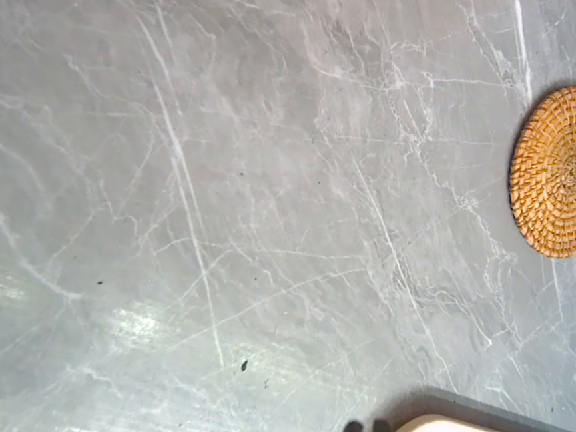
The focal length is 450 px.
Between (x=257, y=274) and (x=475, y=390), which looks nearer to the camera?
(x=257, y=274)

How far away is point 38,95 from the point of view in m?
0.182

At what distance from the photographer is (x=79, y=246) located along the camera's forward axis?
0.195 m

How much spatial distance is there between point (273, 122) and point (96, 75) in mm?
71

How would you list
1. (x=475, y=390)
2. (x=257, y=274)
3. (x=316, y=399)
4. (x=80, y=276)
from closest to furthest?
(x=80, y=276)
(x=257, y=274)
(x=316, y=399)
(x=475, y=390)

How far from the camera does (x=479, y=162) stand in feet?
0.828

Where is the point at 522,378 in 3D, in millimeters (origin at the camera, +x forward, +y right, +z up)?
(291, 162, -105)

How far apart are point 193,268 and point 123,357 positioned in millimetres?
43

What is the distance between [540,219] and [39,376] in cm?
27.3

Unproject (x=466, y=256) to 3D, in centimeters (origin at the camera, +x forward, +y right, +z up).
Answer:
(25.9, 10.9, -2.3)

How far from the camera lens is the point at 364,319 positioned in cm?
24.1

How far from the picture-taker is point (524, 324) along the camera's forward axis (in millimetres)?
285

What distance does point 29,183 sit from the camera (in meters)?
0.186

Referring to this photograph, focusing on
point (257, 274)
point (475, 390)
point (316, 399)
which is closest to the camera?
point (257, 274)

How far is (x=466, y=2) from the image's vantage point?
0.233 m

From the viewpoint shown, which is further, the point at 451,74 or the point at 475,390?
the point at 475,390

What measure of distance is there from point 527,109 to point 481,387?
17.0 cm

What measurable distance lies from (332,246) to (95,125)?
0.115 meters

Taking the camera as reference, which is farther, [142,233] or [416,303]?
[416,303]

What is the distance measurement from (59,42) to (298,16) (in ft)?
0.312

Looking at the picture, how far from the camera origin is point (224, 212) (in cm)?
21.0

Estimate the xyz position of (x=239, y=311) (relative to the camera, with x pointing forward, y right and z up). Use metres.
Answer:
(0.219, -0.020, -0.041)

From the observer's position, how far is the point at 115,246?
0.199 meters
